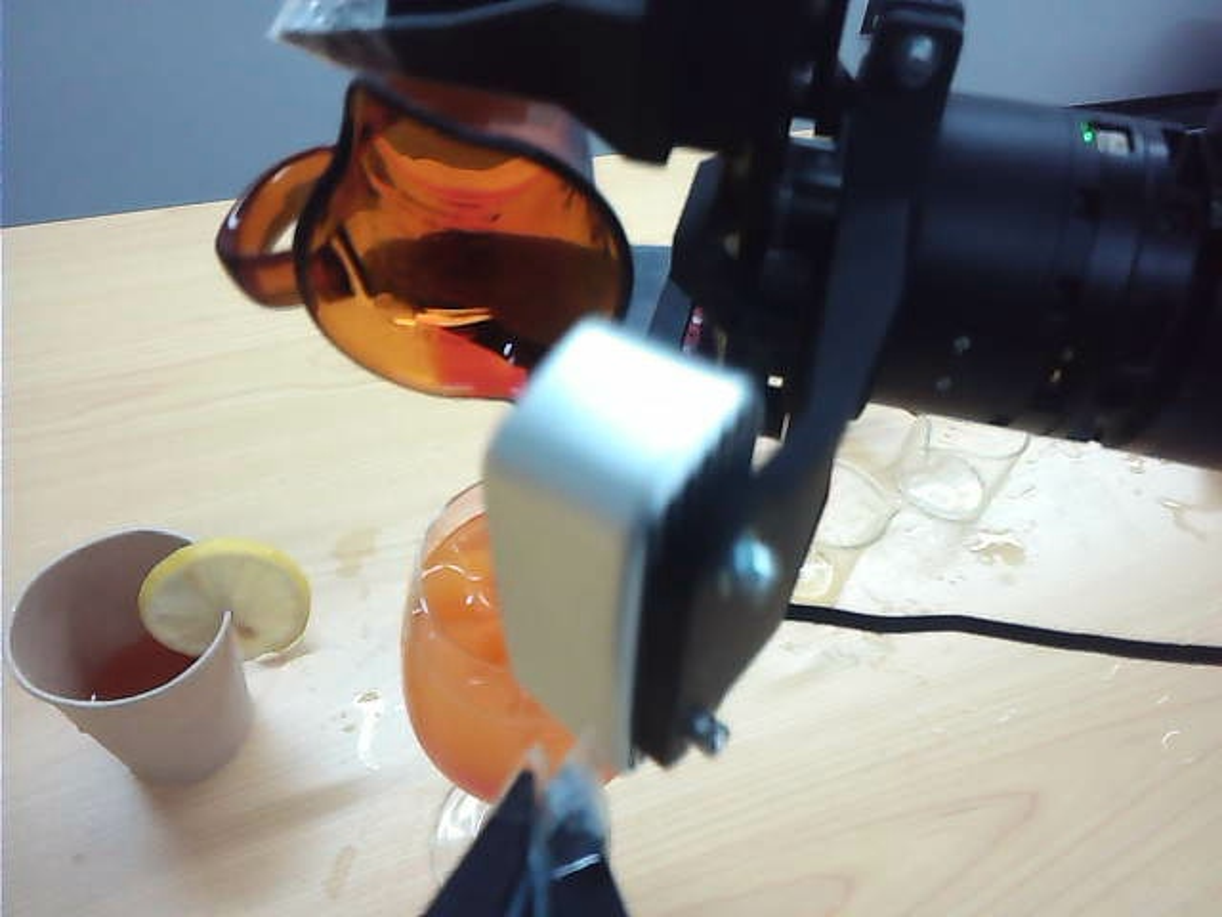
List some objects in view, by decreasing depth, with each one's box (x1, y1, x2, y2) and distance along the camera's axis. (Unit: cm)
clear glass cup: [894, 416, 1031, 522], 53.9 cm
paper cup: [6, 531, 252, 783], 34.3 cm
lemon slice: [137, 537, 309, 659], 31.5 cm

